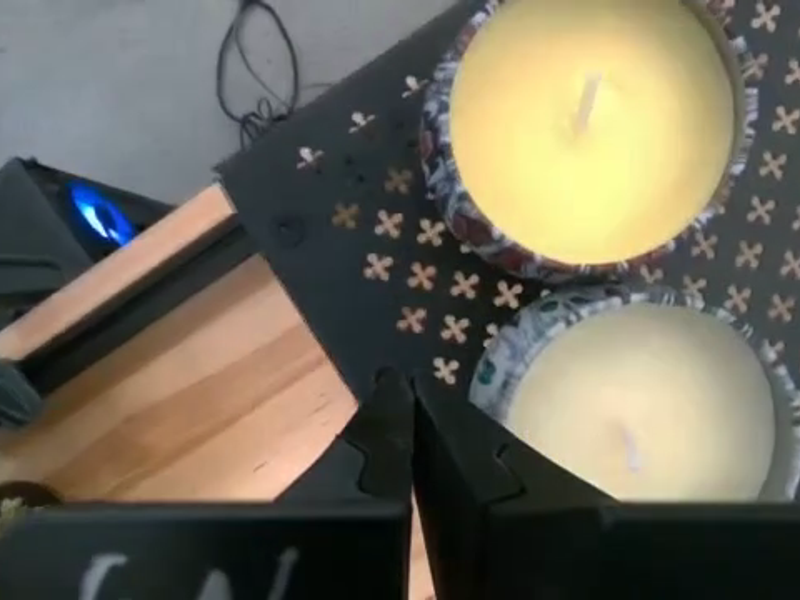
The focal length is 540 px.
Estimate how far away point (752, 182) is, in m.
0.13
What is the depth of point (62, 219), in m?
0.63
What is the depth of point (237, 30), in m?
1.09
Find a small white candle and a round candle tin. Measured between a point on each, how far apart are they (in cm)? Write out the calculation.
Small white candle: at (642, 407), depth ≈ 10.8 cm
Round candle tin: at (470, 225), depth ≈ 10.7 cm
Difference in the image plane ≈ 5.0 cm
Depth difference = 10.8 - 10.7 = 0.1 cm
Total distance = √(difference in the image plane² + depth difference²) = √(5.0² + 0.1²) = 5.0 cm
